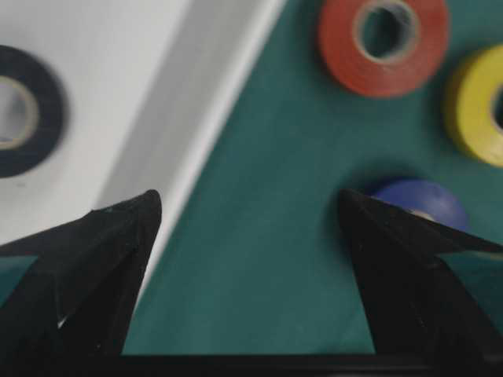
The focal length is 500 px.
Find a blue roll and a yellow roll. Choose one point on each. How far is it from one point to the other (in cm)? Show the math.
Blue roll: pixel (423, 198), depth ≈ 29.9 cm
Yellow roll: pixel (475, 86), depth ≈ 29.1 cm
Offset in the image plane ≈ 7.2 cm
Depth offset = 29.9 - 29.1 = 0.8 cm
Distance = √(offset in the image plane² + depth offset²) = √(7.2² + 0.8²) = 7.2 cm
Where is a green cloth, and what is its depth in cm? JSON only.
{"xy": [254, 278], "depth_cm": 31.3}
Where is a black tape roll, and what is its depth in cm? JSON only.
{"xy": [21, 71], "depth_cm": 24.7}
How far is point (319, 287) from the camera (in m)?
0.32
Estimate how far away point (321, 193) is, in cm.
30.9
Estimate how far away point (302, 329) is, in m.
0.33
